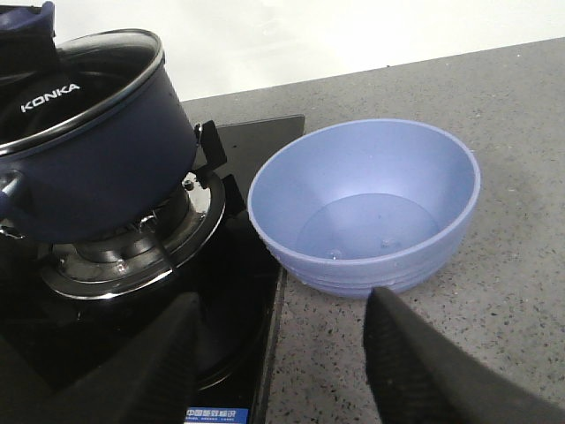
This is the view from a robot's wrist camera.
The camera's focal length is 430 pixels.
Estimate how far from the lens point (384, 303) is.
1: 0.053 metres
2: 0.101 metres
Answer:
2
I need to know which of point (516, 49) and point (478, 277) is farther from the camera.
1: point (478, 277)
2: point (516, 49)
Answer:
2
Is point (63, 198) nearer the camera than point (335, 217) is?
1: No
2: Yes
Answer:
2
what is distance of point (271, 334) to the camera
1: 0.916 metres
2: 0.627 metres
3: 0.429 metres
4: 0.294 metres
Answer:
4
